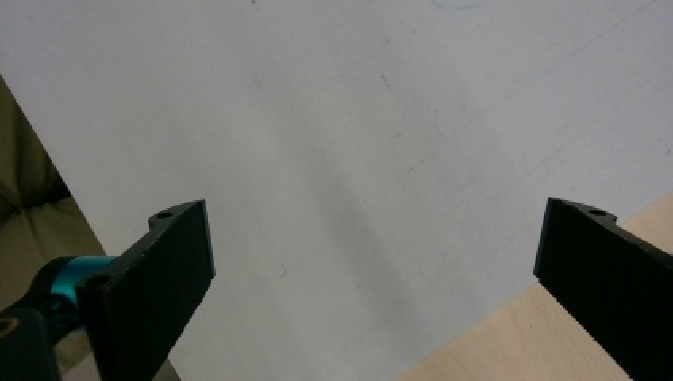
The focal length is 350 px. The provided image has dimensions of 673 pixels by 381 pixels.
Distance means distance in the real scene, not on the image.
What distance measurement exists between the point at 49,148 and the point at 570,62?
39.3 centimetres

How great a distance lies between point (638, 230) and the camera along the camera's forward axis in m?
0.252

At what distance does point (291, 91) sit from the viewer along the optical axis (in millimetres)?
256

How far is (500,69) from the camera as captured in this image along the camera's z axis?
25.8 cm

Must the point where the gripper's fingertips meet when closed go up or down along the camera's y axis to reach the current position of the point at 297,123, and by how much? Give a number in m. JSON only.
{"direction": "up", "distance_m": 0.056}

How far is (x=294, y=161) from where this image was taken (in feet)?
0.827

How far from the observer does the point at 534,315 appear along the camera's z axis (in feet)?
0.821

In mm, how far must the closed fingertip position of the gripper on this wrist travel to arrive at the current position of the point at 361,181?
140

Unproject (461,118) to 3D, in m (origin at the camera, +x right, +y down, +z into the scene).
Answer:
(0.093, -0.053, 0.256)

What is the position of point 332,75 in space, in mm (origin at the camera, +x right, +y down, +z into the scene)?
(-3, -85, 257)

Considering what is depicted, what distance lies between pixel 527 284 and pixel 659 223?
0.109m

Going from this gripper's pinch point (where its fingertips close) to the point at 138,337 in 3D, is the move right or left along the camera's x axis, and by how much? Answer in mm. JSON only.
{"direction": "left", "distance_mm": 47}

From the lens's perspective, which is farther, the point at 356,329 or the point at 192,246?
the point at 356,329

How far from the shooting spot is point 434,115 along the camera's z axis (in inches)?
10.06

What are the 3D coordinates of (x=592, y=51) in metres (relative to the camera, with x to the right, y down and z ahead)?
(0.195, -0.105, 0.260)

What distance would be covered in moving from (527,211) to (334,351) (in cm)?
17.3

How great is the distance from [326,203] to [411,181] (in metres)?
0.064

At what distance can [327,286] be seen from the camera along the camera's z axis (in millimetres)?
246

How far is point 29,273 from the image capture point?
34.5cm

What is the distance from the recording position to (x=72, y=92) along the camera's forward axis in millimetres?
254

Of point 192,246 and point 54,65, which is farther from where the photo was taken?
point 54,65

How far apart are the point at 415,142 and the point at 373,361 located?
0.160m

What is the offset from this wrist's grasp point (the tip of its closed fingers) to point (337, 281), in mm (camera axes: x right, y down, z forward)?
(-8, 59, 134)

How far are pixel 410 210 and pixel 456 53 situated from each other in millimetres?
124

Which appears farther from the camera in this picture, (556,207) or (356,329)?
(356,329)
